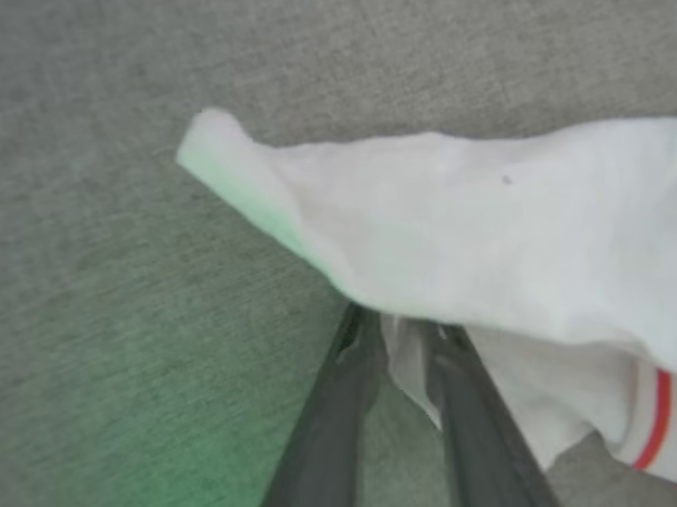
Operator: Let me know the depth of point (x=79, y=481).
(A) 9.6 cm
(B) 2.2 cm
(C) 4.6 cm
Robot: (A)
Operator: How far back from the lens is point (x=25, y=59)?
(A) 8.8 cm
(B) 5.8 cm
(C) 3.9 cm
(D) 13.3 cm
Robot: (A)
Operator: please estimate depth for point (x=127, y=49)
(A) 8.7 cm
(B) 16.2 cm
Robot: (A)
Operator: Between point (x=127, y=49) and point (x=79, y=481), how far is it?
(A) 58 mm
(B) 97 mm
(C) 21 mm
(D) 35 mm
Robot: (B)
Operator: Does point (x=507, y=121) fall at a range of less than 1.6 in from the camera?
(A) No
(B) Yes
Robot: (A)
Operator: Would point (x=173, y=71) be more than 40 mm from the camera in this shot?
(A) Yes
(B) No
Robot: (A)
